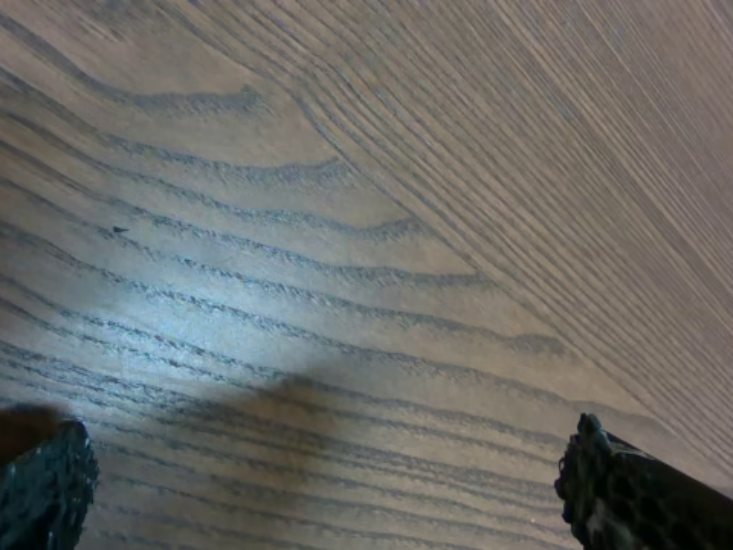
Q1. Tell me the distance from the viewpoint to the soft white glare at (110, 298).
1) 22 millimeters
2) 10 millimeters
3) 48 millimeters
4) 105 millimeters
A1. 4) 105 millimeters

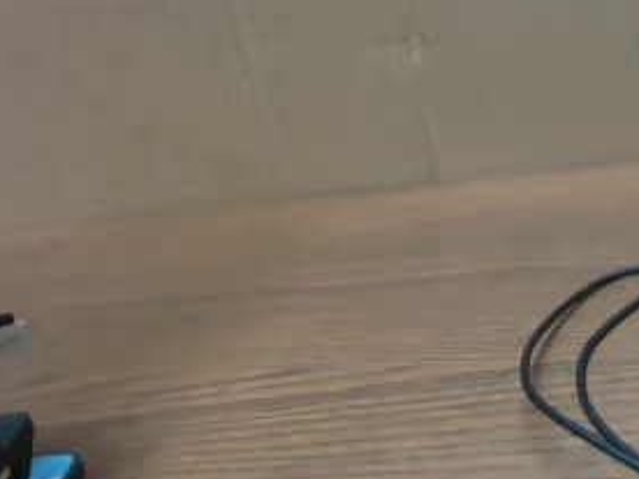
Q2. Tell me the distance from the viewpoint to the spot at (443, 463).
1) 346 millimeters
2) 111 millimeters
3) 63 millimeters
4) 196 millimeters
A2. 1) 346 millimeters

